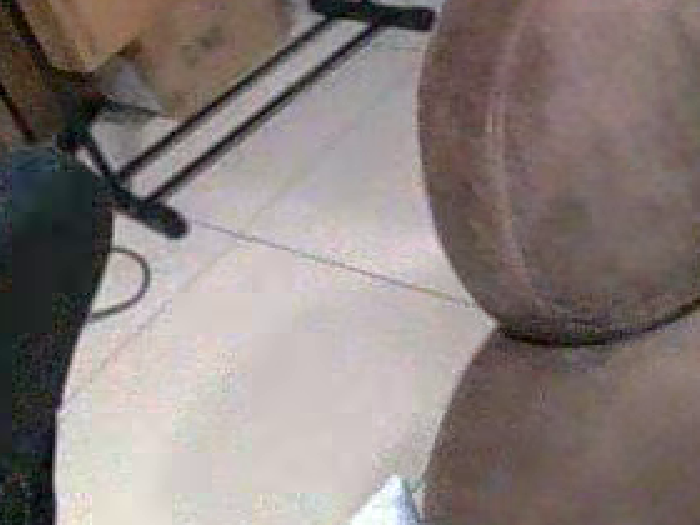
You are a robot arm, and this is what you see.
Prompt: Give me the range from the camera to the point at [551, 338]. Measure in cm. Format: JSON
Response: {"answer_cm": 74.2}

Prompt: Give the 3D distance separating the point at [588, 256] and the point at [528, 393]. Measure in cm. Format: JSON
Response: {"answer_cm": 10.5}

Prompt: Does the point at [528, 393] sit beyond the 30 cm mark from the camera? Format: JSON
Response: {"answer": true}

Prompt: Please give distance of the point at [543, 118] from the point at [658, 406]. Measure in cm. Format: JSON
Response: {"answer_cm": 19.4}

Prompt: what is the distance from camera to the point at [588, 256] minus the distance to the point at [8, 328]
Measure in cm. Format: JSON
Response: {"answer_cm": 61.0}

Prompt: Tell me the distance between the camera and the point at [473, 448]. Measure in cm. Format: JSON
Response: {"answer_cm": 70.8}

